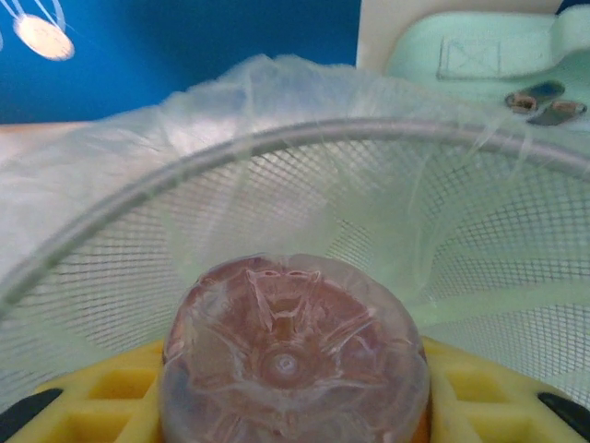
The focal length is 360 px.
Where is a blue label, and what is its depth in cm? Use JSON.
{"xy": [142, 50], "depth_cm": 26.5}
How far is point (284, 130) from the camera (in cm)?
11.9
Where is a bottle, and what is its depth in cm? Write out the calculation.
Pixel: (289, 348)
Edges: (164, 348), (422, 348)
Size in the image = 422 - 164 = 258 px
True size ≈ 5.1 cm
Depth = focal length * true size / size in the image = 360 * 5.1 / 258 = 7.1 cm
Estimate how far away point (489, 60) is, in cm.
20.6
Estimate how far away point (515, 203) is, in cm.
12.5
